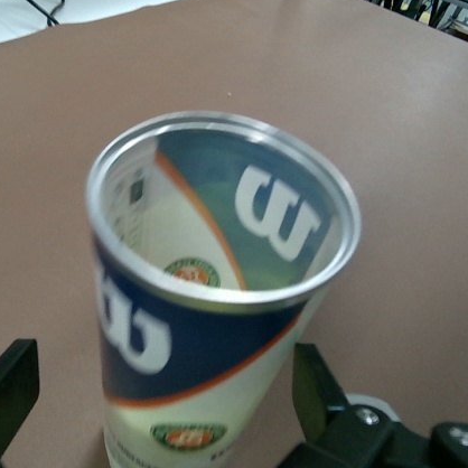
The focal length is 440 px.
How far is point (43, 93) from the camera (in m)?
0.518
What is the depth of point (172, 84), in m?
0.584
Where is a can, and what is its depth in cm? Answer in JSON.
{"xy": [226, 222], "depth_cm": 17.2}
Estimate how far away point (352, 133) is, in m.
0.574
